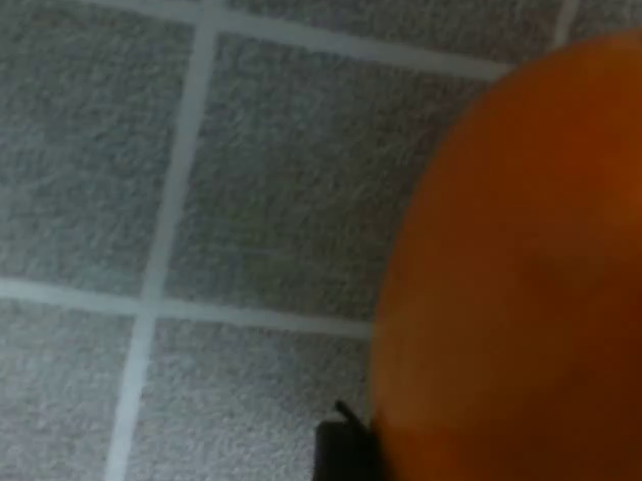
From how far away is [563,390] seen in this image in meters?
0.09

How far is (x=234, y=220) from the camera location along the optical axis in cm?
11.8

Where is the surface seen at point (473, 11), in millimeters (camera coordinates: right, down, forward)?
(19, -29, 119)

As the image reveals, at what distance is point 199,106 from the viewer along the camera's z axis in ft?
0.37

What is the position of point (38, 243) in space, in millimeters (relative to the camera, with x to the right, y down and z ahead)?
(-35, 0, 111)

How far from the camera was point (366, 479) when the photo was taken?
0.317 ft

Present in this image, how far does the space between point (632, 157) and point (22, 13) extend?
6.6cm

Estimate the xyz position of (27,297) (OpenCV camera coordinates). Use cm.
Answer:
(-3.7, 0.7, 11.3)

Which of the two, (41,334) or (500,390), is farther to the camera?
(41,334)

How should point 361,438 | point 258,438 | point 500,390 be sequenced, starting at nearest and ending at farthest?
1. point 500,390
2. point 361,438
3. point 258,438

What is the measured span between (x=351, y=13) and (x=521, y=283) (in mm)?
44

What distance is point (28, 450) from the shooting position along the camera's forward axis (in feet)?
0.39

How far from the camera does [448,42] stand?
11.9cm

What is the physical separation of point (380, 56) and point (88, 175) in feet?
0.13

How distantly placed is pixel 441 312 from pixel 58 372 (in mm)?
52

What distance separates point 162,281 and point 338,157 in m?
0.03

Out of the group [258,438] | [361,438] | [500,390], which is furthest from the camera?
[258,438]

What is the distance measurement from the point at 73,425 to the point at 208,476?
0.069ft

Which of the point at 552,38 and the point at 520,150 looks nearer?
the point at 520,150

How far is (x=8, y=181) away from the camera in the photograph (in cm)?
10.8

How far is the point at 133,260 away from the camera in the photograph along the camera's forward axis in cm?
11.5

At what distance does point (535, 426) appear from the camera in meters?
0.09
